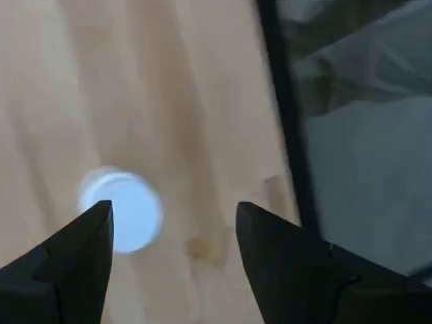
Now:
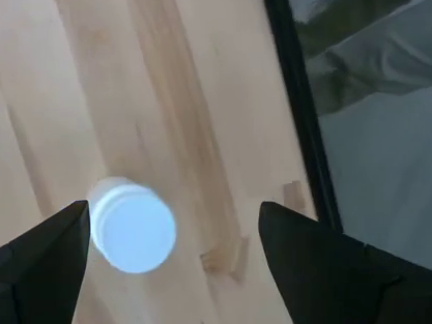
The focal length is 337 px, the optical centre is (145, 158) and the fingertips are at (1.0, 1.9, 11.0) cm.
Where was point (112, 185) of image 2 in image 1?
[103, 174]
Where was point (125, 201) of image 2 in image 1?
[115, 188]
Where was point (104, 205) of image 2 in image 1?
[94, 191]
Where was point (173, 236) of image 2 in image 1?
[159, 222]
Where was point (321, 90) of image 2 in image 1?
[308, 93]
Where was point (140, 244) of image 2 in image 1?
[127, 228]
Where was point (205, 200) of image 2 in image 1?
[191, 190]
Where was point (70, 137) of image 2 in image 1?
[67, 130]
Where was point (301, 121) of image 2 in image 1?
[287, 121]
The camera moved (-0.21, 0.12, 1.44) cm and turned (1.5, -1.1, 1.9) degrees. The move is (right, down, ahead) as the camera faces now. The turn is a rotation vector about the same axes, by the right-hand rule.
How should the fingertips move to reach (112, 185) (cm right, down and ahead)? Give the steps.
In image 1: (103, 174)
Lens distortion: small
Without the rotation = (103, 174) rotated by (-1.5, 1.1, -1.9) degrees = (110, 184)
Parallax in x = 110 − 112 = -2 px, too small to triangulate
Depth by eye ≈ 20.4 cm
Right of the camera = (x − centre x) × depth ÷ focal length = (112 − 145) × 20.4 ÷ 337 = -2.0 cm
Down from the camera = (y − centre y) × depth ÷ focal length = (185 − 158) × 20.4 ÷ 337 = 1.6 cm
From the fingertips = (right, down, depth) − fingertips = (-2.0, 1.6, 20.4) − (1.0, 1.9, 11.0) = (-3.0, -0.3, 9.4) cm
Between the fingers? no
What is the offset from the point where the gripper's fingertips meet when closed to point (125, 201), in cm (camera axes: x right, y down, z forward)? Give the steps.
In image 1: (115, 188)
Lens distortion: small
Without the rotation = (115, 188) rotated by (-1.5, 1.1, -1.9) degrees = (123, 198)
Parallax in y = 198 − 201 = -3 px, too small to triangulate
Depth by eye ≈ 15.9 cm
Right of the camera = (x − centre x) × depth ÷ focal length = (125 − 145) × 15.9 ÷ 337 = -0.9 cm
Down from the camera = (y − centre y) × depth ÷ focal length = (201 − 158) × 15.9 ÷ 337 = 2.0 cm
From the fingertips = (right, down, depth) − fingertips = (-0.9, 2.0, 15.9) − (1.0, 1.9, 11.0) = (-1.9, 0.1, 4.9) cm
Between the fingers? no
